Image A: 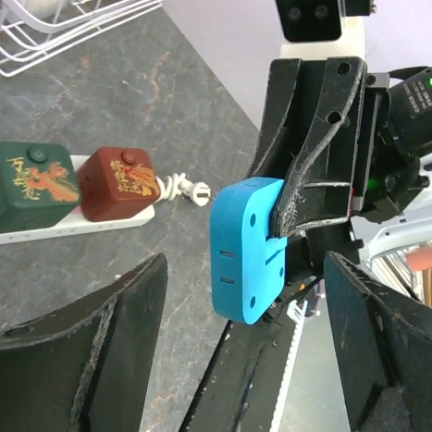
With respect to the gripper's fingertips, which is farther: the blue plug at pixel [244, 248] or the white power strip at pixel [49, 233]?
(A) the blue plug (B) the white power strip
B
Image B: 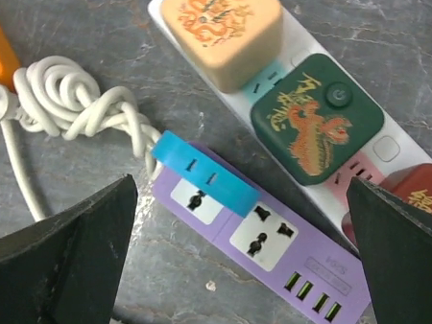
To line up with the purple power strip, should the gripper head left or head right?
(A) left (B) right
B
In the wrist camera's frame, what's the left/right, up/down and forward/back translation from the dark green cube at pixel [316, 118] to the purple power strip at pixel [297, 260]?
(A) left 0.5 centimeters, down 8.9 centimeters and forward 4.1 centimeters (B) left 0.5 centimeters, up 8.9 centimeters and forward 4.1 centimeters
A
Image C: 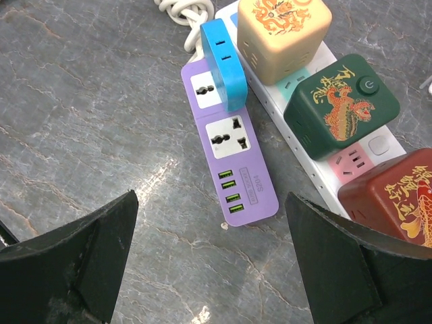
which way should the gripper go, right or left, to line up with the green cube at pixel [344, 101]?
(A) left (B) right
B
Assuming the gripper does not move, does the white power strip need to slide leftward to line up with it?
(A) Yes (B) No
A
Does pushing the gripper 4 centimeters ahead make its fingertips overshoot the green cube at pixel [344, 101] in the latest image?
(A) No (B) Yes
A
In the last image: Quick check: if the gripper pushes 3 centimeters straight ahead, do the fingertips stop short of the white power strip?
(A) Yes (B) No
A
